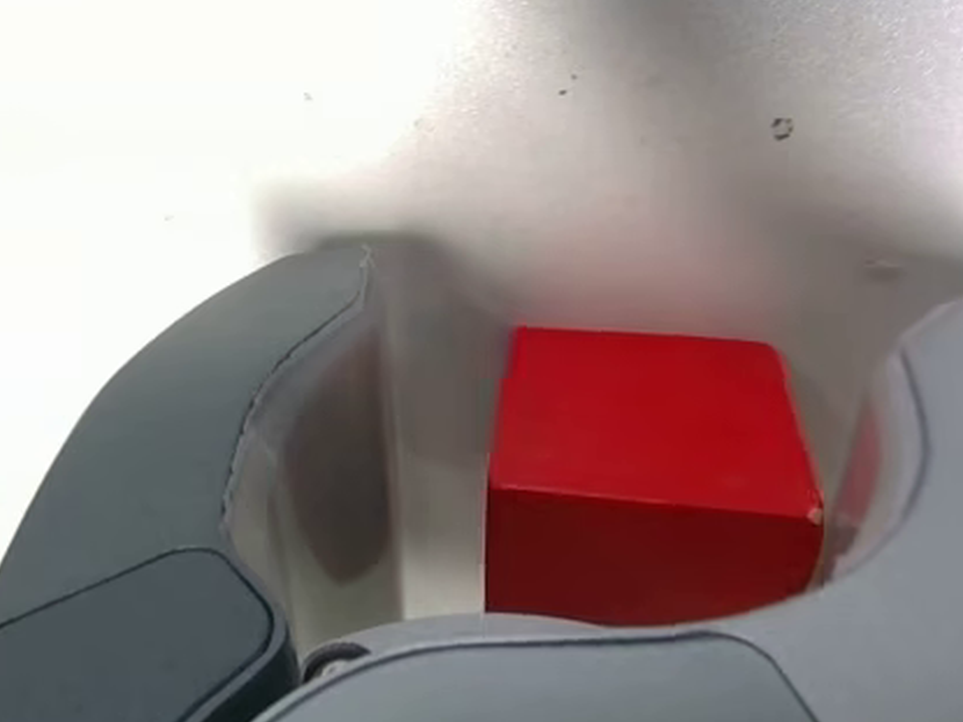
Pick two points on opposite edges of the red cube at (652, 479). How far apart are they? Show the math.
Physical size ≈ 3.9 cm
Edges: (487, 470), (821, 490)
Size in the image = sqrt((821 - 487)^2 + (490 - 470)^2) = 335 px
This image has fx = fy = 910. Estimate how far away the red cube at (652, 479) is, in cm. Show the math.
Depth = focal length * physical size / size in the image = 910 * 3.9 / 335 = 10.6 cm
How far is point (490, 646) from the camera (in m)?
0.061
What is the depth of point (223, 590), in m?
0.073
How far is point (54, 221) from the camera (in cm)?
15.2
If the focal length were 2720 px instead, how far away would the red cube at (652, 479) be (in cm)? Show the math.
Depth = focal length * physical size / size in the image = 2720 * 3.9 / 335 = 31.7 cm
